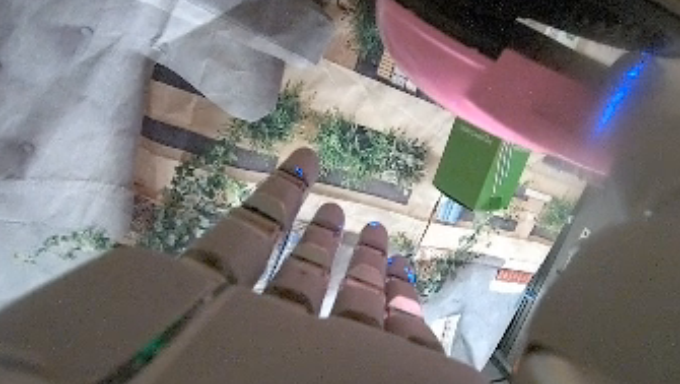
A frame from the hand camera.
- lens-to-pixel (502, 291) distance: 117.0 centimeters
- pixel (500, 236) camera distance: 106.1 centimeters
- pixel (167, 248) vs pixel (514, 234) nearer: pixel (167, 248)
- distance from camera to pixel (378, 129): 80.0 centimeters
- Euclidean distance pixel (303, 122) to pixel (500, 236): 58.7 centimeters
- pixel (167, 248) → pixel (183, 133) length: 17.2 centimeters
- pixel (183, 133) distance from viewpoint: 69.6 centimeters
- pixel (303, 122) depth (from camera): 73.8 centimeters
